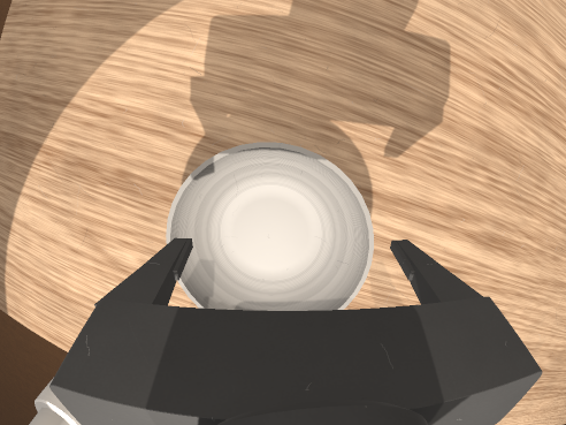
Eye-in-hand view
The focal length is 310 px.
> How far off is the bowl located at <272, 230> from whoever took this picture? [m] Answer in a sentence.
Its depth is about 0.209m.
> How far off is the spot at <473, 98> from whoever took this picture? [m] Answer in a sentence.
Its depth is about 0.181m.
> How far off is the spot at <58, 365> from whoever took this picture? [m] Answer in a sentence.
Its depth is about 1.503m.
> How far off is the spot at <292, 69> from whoever took this picture? [m] Answer in a sentence.
Its depth is about 0.183m.
> How far off is the spot at <101, 127> from whoever took this picture? [m] Answer in a sentence.
Its depth is about 0.195m.
> How far off is the spot at <336, 186> from whoever took this picture? [m] Answer in a sentence.
Its depth is about 0.182m.
> Is the spot at <39, 366> more in the foreground than the spot at <298, 173>?
No
